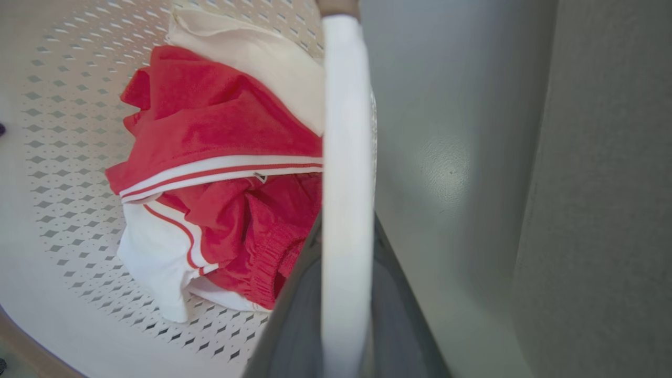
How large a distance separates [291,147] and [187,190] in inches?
2.84

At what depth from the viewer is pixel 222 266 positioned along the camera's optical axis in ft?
0.566

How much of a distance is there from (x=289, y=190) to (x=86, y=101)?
7.75 inches

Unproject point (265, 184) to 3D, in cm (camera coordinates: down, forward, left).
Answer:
(-0.2, 17.5, 4.8)

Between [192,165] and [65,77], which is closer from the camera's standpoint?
[192,165]

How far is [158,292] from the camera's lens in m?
0.183

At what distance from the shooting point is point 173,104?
0.161 metres

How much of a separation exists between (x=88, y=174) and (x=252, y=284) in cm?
18.8

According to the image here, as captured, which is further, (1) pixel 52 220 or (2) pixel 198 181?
(1) pixel 52 220

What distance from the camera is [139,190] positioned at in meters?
0.155

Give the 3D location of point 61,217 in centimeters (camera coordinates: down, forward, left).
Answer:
(2.5, 20.3, 22.9)

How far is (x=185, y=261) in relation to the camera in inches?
6.90

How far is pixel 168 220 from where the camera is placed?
0.175 m

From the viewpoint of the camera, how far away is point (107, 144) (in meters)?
0.227

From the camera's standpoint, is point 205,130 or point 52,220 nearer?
point 205,130

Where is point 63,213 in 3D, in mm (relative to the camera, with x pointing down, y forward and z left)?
(21, 205, 229)

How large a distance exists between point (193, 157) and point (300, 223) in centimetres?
7.6

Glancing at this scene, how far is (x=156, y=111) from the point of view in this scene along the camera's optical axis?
0.531 feet

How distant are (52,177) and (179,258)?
0.140 metres

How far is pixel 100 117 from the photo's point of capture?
219 millimetres

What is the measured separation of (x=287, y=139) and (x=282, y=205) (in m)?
0.044
